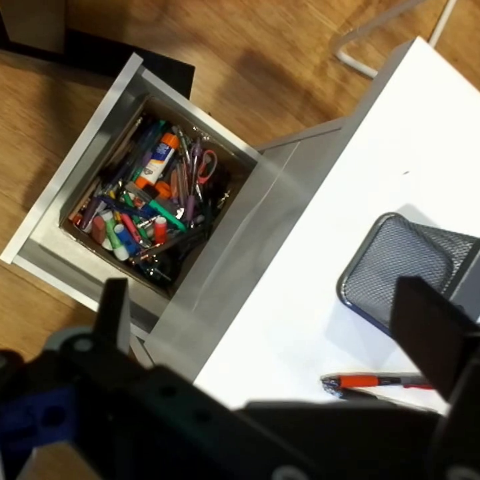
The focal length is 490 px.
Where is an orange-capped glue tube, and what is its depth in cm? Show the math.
Pixel: (163, 152)
Endpoints: (141, 187), (174, 135)
Size in pixels = √((174 - 141)² + (187 - 135)²) = 62 px
Physical size ≈ 9.6 cm
Distance from the camera = focal length × physical size / size in pixels = 490 × 9.6 / 62 = 75.9 cm
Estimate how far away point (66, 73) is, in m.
1.086
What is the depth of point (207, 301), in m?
0.558
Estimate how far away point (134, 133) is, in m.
0.740
